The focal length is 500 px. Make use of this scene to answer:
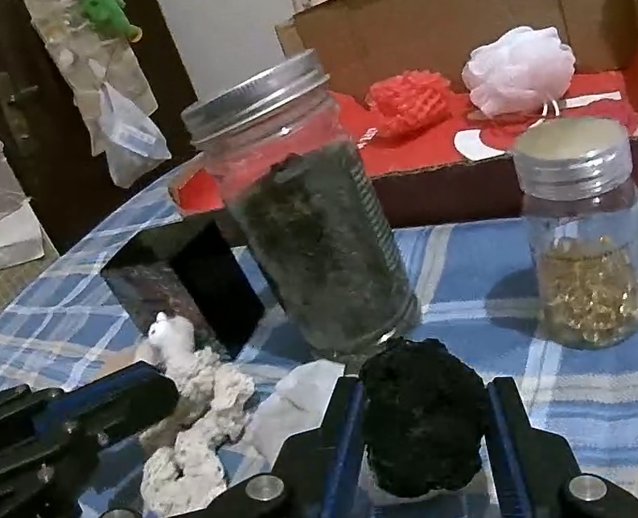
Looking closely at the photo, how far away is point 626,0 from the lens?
1.123 ft

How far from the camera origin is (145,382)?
0.608ft

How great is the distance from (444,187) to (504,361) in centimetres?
11.1

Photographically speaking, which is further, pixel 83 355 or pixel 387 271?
pixel 83 355

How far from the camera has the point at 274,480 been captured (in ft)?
0.260

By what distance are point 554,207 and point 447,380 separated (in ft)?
0.241

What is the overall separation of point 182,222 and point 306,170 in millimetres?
121

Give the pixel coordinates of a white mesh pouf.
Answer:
(519, 67)

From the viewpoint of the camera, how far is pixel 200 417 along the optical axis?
0.214 metres

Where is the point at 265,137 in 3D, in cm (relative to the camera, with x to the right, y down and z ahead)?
(-1.9, -4.1, 16.4)

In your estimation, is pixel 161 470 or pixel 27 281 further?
pixel 27 281

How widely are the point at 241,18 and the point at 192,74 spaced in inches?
13.60

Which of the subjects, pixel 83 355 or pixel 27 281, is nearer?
pixel 83 355

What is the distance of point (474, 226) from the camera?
0.839 ft

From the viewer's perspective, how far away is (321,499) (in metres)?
0.077

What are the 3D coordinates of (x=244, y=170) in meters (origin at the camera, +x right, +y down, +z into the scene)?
(-0.027, -0.031, 0.172)

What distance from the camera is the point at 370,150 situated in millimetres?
433

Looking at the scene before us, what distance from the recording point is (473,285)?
22.5cm

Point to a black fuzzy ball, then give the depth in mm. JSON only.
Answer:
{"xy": [421, 425], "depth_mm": 105}
